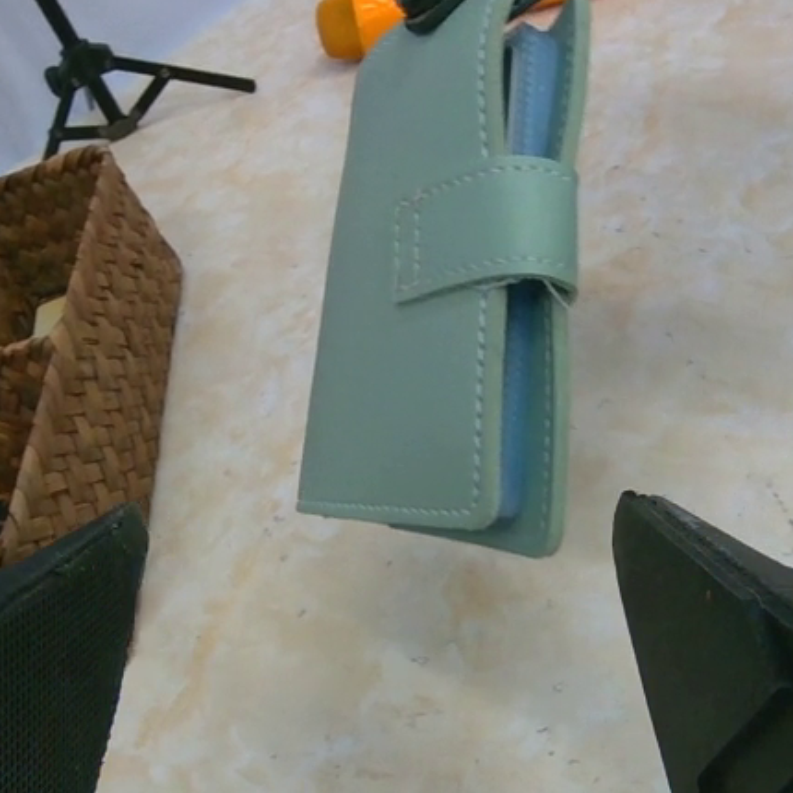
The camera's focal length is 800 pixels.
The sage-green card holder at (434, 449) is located 18 millimetres from the end effector's fingertips.
